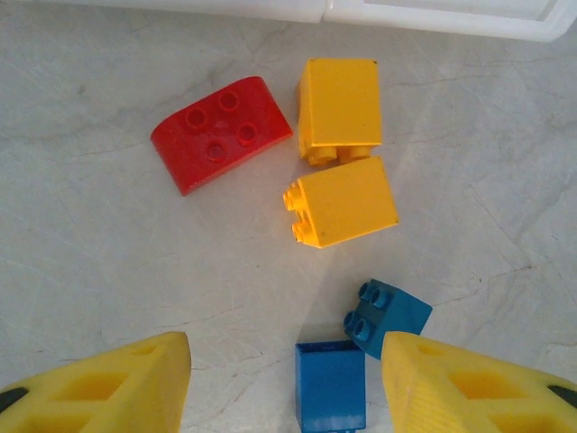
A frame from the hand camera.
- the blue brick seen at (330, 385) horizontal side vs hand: right
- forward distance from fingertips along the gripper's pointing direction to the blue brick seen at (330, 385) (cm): 5
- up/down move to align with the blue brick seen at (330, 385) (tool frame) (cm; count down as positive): 7
